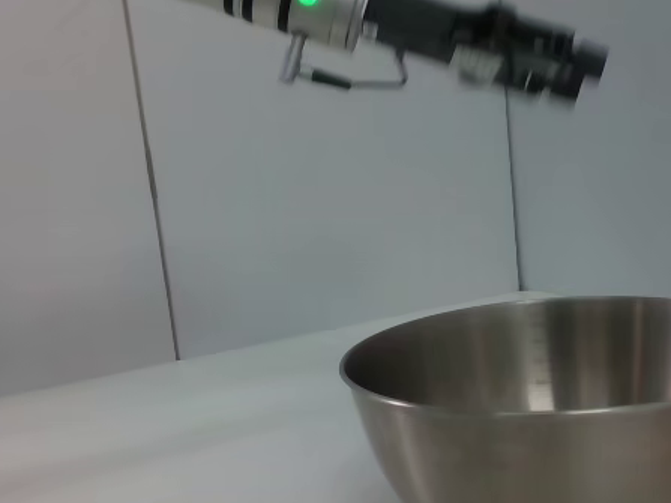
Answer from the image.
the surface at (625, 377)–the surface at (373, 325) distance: 47 cm
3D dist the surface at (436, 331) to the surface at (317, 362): 31 cm
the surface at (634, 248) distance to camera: 88 cm
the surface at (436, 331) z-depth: 55 cm
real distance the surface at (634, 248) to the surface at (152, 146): 48 cm
